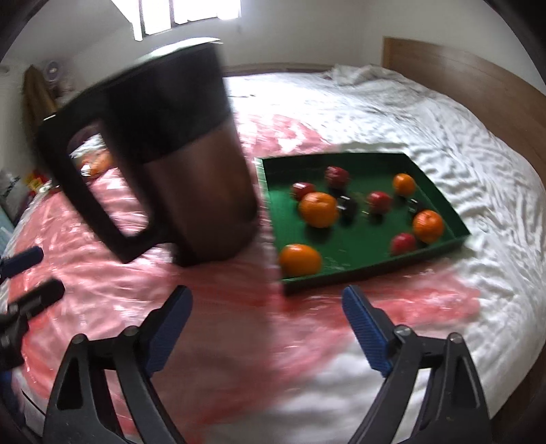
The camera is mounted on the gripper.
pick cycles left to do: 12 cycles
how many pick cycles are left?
12 cycles
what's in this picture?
A robot's view of a rumpled red and white cloth with a big dark mug and a tray of small round fruit-like items on it.
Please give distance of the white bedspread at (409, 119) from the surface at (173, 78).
80.7 cm
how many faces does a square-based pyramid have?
Five faces
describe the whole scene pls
A wrinkled cloth with red and white areas covers a surface that looks like a bed, with a brown wooden board at the back right. A large dark mug and a green tray holding orange and dark red round items sit on it. Black gripper parts show along the bottom and left edges.
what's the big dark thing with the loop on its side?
It looks like a mug, tilted on the cloth.
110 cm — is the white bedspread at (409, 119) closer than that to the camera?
yes
